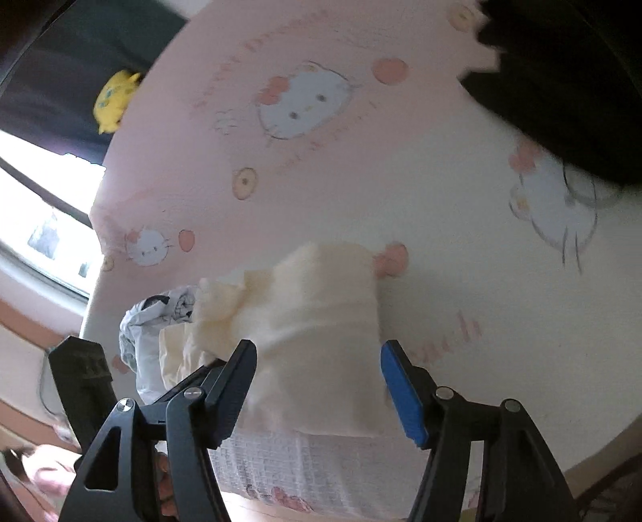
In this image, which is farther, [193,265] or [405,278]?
[193,265]

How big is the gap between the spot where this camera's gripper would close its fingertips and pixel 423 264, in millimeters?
111

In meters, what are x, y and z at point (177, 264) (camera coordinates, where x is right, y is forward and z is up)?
(-0.380, 0.586, 0.026)

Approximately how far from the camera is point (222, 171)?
457 mm

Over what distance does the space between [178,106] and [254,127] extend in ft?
0.620

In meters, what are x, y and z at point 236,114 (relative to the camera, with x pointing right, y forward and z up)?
(-0.165, 0.398, 0.320)

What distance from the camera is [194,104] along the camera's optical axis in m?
0.371

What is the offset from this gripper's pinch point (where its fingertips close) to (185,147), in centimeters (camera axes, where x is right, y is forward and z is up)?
(-29.3, 30.1, 31.4)

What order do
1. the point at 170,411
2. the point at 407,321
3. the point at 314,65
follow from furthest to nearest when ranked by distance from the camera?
the point at 314,65 → the point at 407,321 → the point at 170,411

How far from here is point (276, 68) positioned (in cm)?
35.3

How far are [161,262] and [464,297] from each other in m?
0.718

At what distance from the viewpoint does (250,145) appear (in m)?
0.425

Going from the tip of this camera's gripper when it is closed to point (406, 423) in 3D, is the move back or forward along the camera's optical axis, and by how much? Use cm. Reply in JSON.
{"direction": "back", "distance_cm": 5.2}

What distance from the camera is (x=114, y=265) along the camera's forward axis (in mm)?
594

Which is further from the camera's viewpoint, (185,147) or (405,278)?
(185,147)

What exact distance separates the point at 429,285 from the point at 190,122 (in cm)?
53.1

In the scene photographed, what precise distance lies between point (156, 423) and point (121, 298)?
743 mm

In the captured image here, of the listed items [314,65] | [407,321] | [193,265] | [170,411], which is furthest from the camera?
[193,265]

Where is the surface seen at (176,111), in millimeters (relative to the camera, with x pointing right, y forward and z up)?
(-305, 376, 347)

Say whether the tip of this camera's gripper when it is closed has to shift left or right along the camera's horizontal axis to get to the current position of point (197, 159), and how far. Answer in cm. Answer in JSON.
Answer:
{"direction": "left", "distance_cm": 26.4}

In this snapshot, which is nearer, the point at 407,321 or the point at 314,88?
the point at 407,321

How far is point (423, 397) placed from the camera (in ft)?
0.242

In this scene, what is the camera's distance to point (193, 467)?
4.3 centimetres

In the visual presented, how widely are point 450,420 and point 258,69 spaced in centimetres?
55.7

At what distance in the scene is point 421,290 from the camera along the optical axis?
18.0cm

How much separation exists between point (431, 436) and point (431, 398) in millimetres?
15

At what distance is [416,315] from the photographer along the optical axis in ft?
0.576
